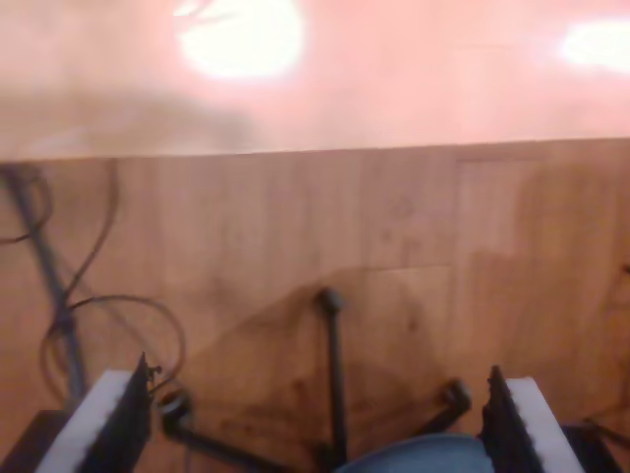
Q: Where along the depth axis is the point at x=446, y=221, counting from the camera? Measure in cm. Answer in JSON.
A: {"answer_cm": 100.9}
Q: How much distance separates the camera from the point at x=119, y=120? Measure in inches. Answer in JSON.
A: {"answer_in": 12.5}
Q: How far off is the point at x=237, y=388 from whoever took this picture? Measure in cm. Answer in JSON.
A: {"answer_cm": 102.1}
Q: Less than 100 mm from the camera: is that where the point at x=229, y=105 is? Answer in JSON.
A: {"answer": false}
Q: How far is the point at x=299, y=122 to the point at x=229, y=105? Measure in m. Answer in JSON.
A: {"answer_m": 0.037}
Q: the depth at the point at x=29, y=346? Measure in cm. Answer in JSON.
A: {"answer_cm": 94.4}
